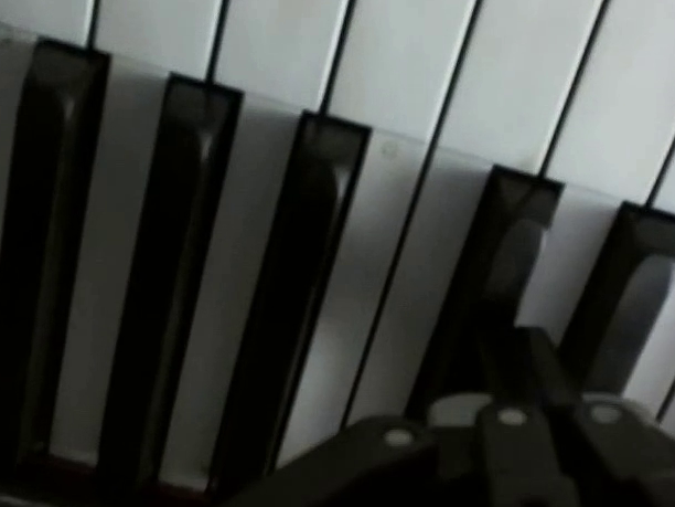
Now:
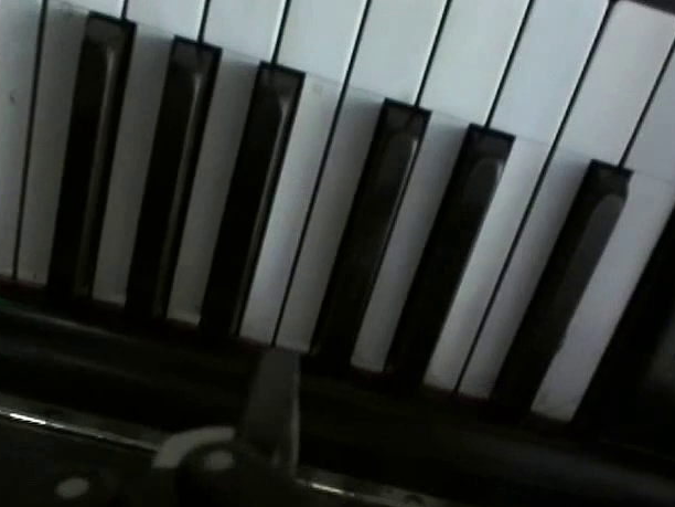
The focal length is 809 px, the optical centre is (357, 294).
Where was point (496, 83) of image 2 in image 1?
[668, 140]
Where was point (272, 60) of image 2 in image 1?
[321, 108]
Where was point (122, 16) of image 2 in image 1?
[89, 43]
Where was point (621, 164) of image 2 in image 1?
out of view
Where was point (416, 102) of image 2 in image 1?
[541, 170]
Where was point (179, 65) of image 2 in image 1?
[177, 118]
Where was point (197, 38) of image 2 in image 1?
[206, 76]
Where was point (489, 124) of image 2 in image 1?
[652, 202]
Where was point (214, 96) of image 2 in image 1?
[231, 164]
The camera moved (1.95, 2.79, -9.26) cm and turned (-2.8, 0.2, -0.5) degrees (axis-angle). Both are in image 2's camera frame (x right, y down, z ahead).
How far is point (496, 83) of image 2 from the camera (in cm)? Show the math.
Match in image 1: (668, 140)
Lens distortion: small
Corrected for the turn = (668, 140) rotated by (2.8, -0.2, 0.5) degrees = (670, 102)
Disparity in x = 670 - 496 = 174 px
Pixels from centre = 670 - 357 = 313 px
Depth = (focal length * move right - pixels from centre * move ahead) / disparity = (809 * 1.95 - 313 * (-9.26)) / 174 = (1577.55 - (-2898.38)) / 174 = 4475.93 / 174 = 25.7 cm
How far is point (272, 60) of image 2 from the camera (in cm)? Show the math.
Match in image 1: (321, 108)
Lens distortion: small
Corrected for the turn = (321, 108) rotated by (2.8, -0.2, 0.5) degrees = (320, 66)
Disparity in x = 320 - 272 = 48 px
Pixels from centre = 320 - 357 = -37 px
Depth = (focal length * move right - pixels from centre * move ahead) / disparity = (809 * 1.95 - (-37) * (-9.26)) / 48 = (1577.55 - 342.62) / 48 = 1234.93 / 48 = 25.7 cm
